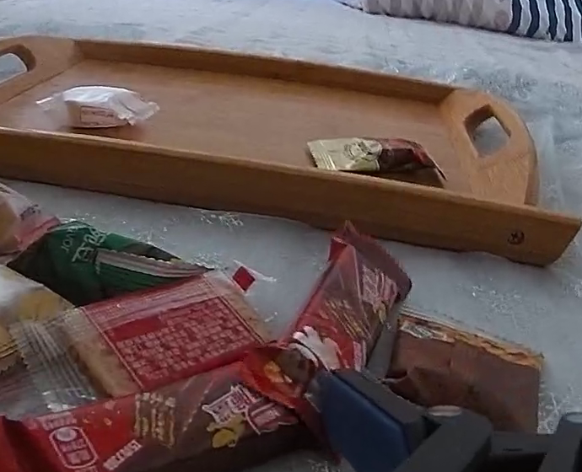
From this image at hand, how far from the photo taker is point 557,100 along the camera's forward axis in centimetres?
48.0

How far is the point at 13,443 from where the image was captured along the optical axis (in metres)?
0.116

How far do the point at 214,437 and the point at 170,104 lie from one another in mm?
308

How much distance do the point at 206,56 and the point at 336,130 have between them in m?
0.162

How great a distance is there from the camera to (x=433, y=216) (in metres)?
0.274

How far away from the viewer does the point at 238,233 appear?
0.870 feet

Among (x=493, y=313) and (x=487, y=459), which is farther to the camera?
(x=493, y=313)

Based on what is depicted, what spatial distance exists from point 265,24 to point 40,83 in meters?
0.469

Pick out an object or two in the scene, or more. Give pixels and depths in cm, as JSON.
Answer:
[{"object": "green packet", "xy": [112, 261], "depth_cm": 19.0}, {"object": "white wrapped sweet", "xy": [97, 105], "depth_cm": 33.1}, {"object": "small gold packet", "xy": [374, 156], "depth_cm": 32.7}, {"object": "wooden tray", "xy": [163, 177], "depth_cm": 28.0}]

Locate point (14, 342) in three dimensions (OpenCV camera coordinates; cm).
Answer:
(-7.3, 2.9, 15.6)

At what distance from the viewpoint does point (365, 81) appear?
0.491 metres

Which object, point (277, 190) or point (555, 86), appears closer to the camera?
point (277, 190)

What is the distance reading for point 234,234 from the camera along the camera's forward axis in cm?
26.5

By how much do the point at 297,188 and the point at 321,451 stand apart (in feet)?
0.470

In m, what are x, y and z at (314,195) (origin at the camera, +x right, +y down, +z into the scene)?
(0.010, -0.018, 0.276)

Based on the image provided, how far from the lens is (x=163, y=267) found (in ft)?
0.646

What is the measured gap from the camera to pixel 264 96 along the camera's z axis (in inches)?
17.43

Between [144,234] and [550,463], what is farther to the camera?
[144,234]
